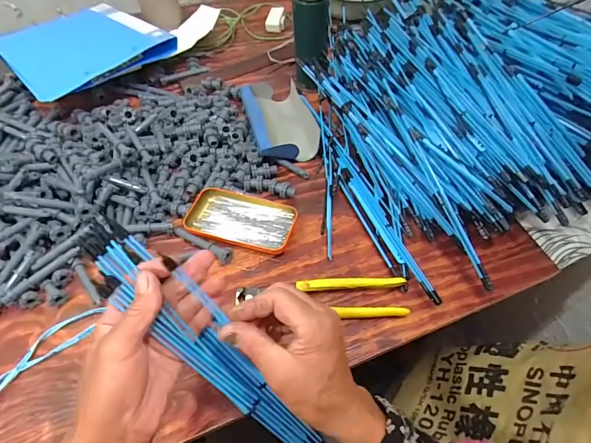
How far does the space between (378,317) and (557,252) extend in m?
0.300

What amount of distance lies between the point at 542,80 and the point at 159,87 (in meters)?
0.663

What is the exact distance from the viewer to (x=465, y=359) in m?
0.778

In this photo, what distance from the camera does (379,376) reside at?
114.7cm

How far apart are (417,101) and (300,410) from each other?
0.426 metres

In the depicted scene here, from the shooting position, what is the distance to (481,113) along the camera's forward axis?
0.500 meters

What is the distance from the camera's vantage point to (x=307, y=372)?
29.3 centimetres

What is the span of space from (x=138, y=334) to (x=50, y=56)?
0.683 metres

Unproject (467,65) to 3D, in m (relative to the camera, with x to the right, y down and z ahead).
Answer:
(0.246, -0.223, 0.524)

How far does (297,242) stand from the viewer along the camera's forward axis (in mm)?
528

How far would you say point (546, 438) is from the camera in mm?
516

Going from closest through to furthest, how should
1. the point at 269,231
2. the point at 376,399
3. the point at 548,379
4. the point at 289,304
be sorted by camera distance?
1. the point at 289,304
2. the point at 376,399
3. the point at 269,231
4. the point at 548,379

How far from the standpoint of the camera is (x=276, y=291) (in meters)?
0.310

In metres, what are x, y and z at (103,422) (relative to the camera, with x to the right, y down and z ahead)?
(-0.132, 0.139, 0.275)

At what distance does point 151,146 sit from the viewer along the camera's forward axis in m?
0.610

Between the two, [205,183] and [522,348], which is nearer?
[205,183]

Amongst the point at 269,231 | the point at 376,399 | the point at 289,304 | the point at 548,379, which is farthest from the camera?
the point at 548,379

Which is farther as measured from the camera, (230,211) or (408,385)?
(408,385)

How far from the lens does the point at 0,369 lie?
0.447 meters

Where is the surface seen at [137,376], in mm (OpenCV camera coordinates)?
(-116, 114, 291)

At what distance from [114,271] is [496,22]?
2.096 feet

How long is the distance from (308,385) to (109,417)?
140 mm
